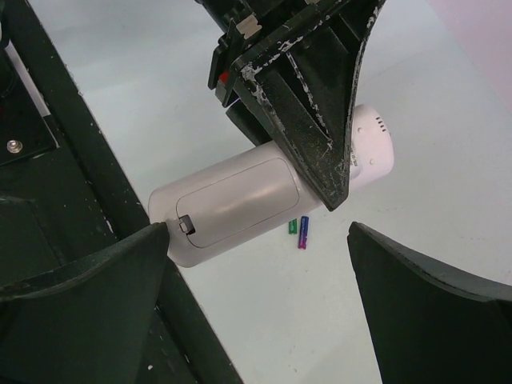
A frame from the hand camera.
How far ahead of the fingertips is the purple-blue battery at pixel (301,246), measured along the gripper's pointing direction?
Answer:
119 mm along the approach axis.
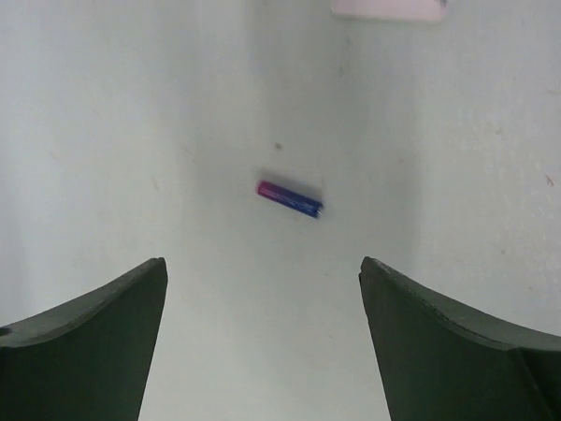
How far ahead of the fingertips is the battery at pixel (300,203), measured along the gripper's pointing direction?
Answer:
73 mm along the approach axis.
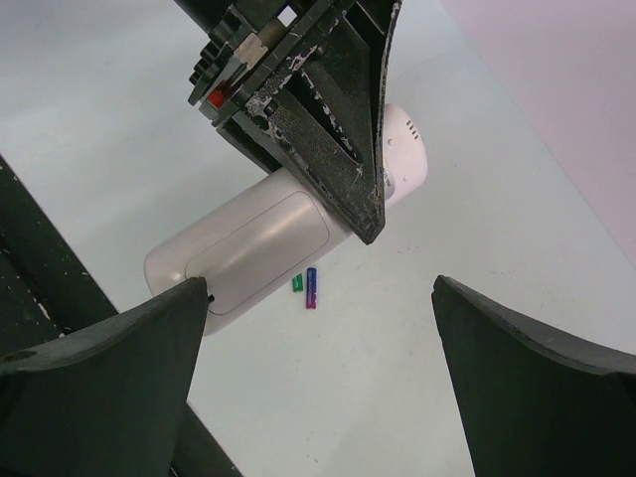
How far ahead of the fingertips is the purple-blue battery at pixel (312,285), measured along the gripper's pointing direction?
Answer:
138 mm along the approach axis.
